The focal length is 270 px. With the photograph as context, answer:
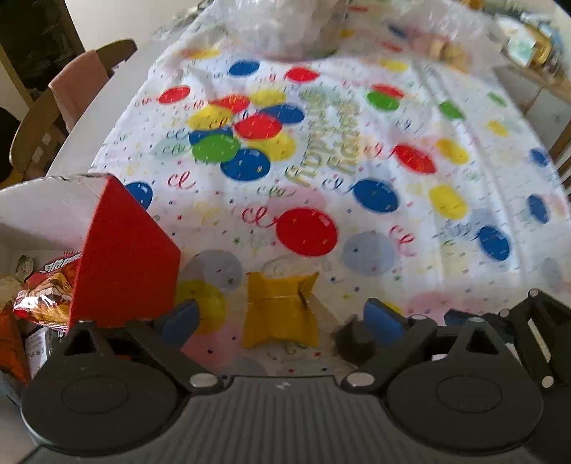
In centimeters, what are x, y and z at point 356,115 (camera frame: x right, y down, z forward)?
(8.6, -14.1, 27.9)

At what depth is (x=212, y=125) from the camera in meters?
0.280

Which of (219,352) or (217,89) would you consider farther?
(217,89)

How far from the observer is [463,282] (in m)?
0.193

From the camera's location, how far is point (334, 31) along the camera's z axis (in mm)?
325

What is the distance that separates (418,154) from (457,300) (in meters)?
0.159

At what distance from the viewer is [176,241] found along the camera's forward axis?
0.719 feet

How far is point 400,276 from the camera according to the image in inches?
7.85

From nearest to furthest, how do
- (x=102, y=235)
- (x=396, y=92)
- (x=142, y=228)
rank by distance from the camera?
(x=102, y=235), (x=142, y=228), (x=396, y=92)

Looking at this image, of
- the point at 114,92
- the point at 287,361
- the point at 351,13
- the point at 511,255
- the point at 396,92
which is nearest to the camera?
the point at 287,361

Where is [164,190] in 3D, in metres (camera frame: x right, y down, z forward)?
(-0.116, -0.046, 0.243)

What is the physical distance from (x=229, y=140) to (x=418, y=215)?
0.204 m

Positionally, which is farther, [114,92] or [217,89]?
[114,92]

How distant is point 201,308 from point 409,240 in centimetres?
18.1

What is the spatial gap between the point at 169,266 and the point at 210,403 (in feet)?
0.498

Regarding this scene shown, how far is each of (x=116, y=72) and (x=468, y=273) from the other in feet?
2.147

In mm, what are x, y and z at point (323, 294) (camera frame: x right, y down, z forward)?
(31, 43, 197)

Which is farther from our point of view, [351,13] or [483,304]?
[351,13]

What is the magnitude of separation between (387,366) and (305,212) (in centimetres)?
17.2

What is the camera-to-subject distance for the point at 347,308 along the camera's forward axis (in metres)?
0.191

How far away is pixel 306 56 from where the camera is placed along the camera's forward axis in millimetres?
330

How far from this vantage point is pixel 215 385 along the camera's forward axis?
0.188ft

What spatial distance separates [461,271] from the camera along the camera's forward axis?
0.647 feet
